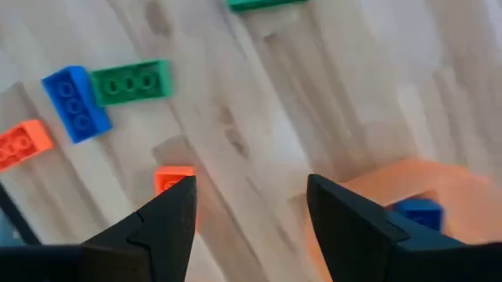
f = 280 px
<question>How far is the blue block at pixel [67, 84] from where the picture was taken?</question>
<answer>It's about 25.2 cm away.</answer>
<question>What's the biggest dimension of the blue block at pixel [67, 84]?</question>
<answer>Somewhere around 6.4 cm.</answer>
